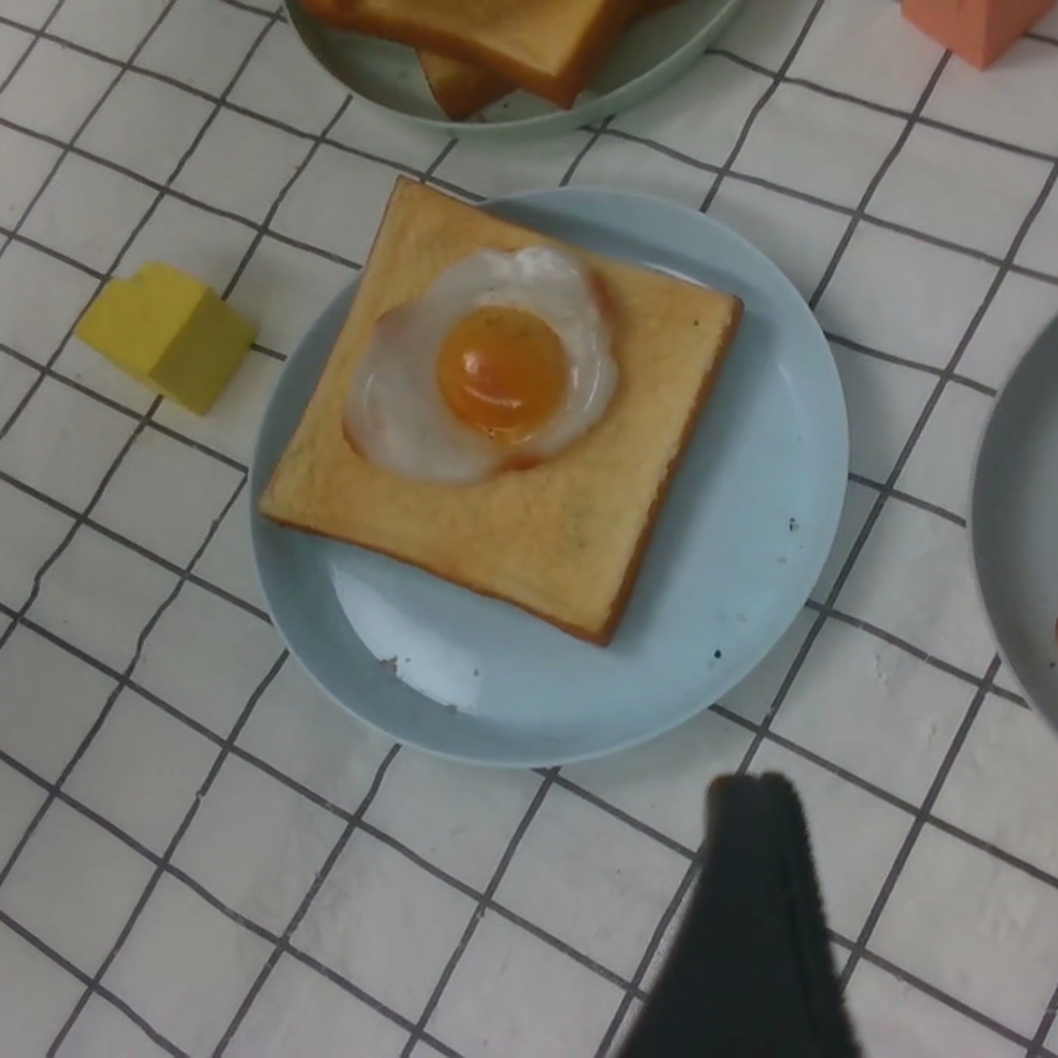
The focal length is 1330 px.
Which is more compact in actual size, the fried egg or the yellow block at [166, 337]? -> yellow block
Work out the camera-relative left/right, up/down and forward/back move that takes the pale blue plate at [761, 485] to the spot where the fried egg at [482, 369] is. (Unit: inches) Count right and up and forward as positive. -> [-3.3, +1.4, -0.1]
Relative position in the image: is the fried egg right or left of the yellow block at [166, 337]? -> right
